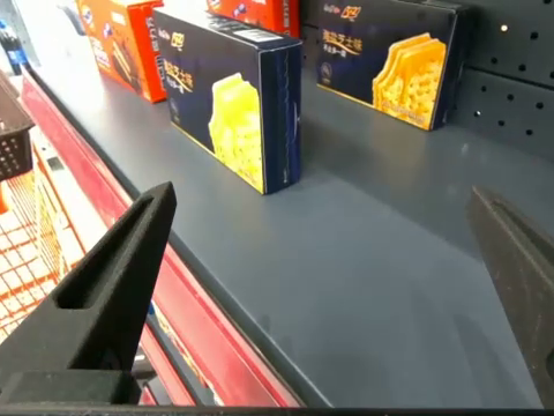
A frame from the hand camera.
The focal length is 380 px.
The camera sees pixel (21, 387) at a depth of 6.2 cm.
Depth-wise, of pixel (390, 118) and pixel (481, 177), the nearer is pixel (481, 177).
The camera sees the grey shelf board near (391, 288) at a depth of 28.2 cm.
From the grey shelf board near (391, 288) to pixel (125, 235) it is 22.7 cm.
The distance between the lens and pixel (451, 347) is 24.3 cm.
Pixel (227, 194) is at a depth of 38.0 cm.
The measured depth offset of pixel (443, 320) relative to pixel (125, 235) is 15.6 cm.
